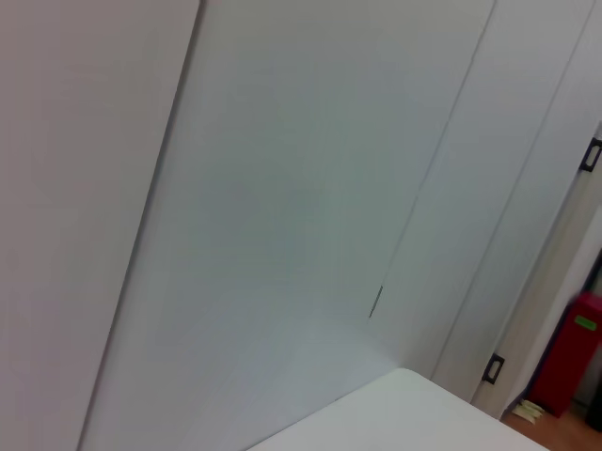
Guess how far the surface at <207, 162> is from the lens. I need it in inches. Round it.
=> I'd estimate 14 inches.
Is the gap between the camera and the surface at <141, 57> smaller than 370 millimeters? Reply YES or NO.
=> YES
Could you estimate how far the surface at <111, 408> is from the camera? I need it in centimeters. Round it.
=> Approximately 37 centimeters.
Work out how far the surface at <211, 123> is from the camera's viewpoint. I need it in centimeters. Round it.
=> It's 33 centimeters away.
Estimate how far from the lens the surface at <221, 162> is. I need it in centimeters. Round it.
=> It's about 35 centimeters away.
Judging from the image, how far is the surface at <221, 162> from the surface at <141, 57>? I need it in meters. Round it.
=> That's roughly 0.09 meters.
